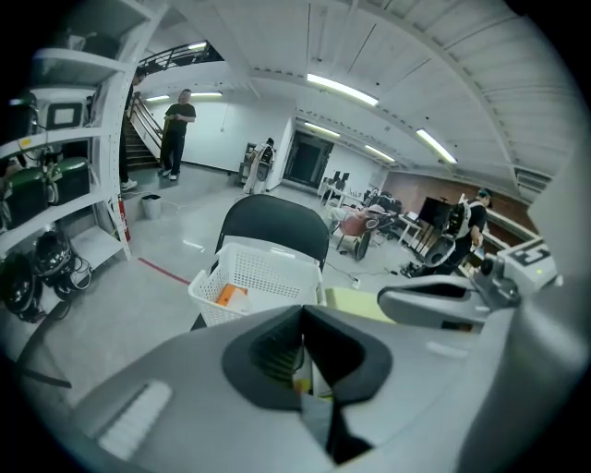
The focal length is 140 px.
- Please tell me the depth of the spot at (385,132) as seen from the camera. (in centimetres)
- Estimated at 309.0 cm.
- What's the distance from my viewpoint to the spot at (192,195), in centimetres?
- Around 221.5 cm.
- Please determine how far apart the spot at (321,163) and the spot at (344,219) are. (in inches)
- It's about 167.1 in.
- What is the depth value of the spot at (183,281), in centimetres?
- It's 86.1 cm away.
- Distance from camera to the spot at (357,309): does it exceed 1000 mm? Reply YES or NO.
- NO
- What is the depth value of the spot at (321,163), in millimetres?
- It's 5310 mm away.
